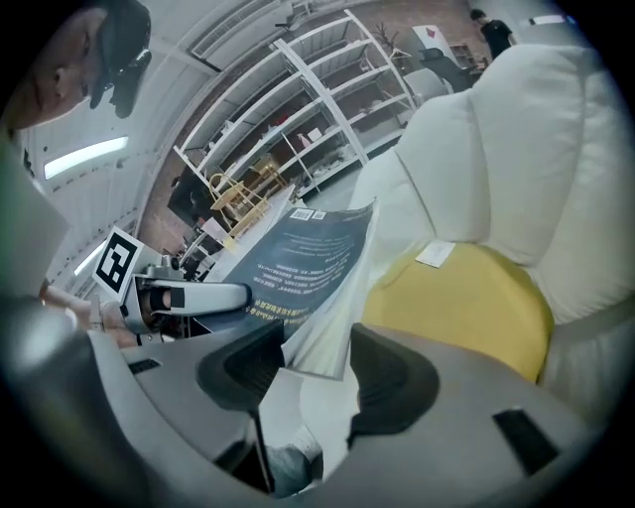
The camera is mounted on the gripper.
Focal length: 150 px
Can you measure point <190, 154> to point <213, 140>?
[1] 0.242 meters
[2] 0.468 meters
2
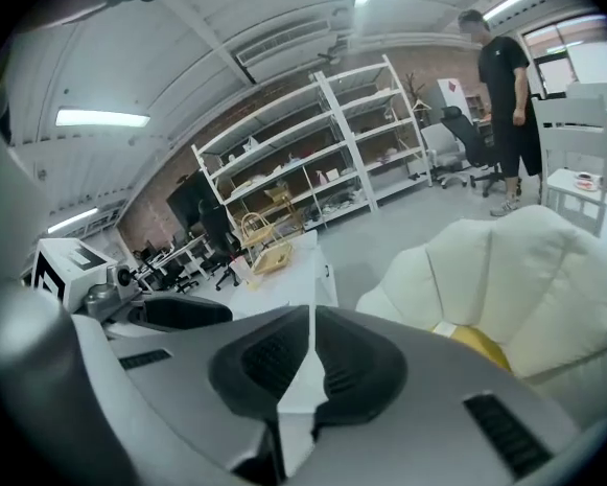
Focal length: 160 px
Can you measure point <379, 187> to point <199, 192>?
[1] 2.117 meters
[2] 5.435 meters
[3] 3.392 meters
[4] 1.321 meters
3
